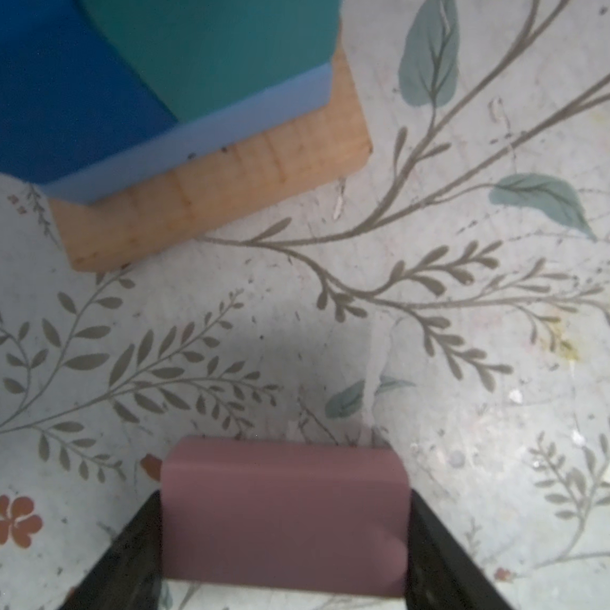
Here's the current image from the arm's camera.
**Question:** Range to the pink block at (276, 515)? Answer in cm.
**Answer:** Approximately 8.5 cm.

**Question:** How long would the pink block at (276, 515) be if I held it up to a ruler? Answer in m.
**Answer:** Approximately 0.058 m.

